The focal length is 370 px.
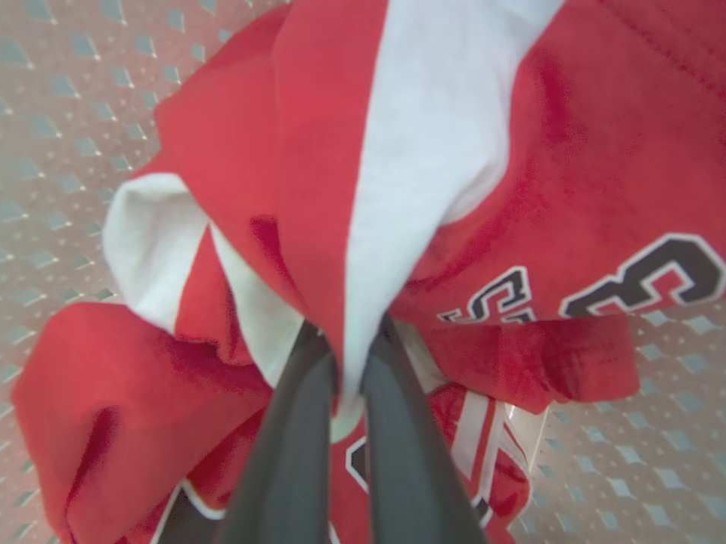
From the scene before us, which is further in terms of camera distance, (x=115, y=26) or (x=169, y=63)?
(x=169, y=63)

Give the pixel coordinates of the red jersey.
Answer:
[593,152]

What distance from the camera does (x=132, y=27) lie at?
110 mm

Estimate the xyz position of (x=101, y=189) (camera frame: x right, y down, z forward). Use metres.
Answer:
(-0.097, -0.031, 0.133)

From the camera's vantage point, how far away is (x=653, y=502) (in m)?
0.110

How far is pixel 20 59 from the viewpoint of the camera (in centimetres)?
9.0

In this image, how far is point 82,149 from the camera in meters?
0.119

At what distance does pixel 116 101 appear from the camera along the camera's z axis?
123mm

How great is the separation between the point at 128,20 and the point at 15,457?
159 millimetres

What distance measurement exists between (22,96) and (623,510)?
0.219 m

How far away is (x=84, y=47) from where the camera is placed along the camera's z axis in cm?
10.4

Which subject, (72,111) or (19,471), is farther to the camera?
(19,471)

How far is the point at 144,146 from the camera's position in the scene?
0.468ft

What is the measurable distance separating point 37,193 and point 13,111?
0.026m

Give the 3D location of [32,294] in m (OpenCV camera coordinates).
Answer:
(-0.112, 0.008, 0.121)

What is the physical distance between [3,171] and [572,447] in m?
0.210

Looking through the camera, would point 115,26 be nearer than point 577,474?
Yes

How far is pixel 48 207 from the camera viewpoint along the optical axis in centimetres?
11.5
